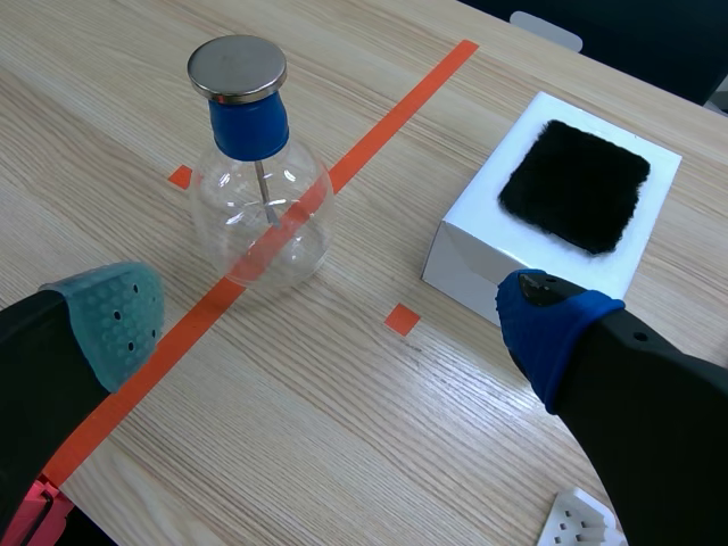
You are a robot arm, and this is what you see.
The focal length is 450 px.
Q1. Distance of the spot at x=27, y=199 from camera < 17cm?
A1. No

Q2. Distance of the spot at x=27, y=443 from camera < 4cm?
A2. No

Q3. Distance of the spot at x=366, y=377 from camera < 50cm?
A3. Yes

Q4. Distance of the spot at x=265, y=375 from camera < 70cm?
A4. Yes

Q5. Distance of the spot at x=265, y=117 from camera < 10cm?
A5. No

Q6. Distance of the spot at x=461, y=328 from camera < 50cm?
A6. Yes

